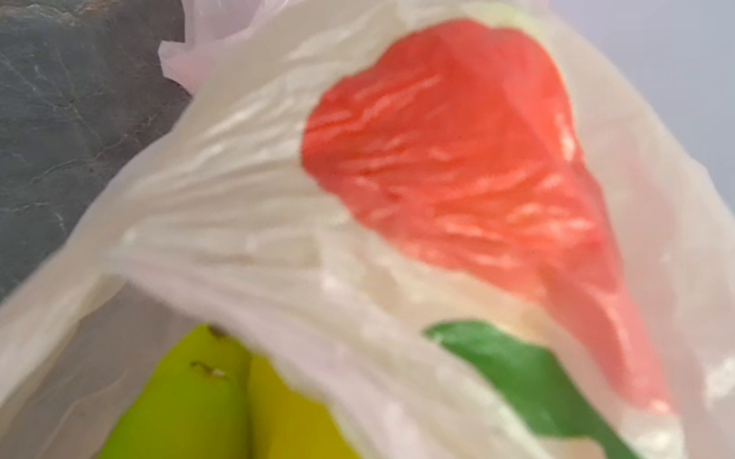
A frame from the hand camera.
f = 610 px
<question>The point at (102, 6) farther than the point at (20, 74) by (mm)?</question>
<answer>Approximately 47 millimetres</answer>
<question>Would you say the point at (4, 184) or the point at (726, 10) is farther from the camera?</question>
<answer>The point at (726, 10)</answer>
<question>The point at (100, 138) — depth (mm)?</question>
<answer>Approximately 258 millimetres</answer>
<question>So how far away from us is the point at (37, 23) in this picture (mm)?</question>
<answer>Approximately 263 millimetres</answer>
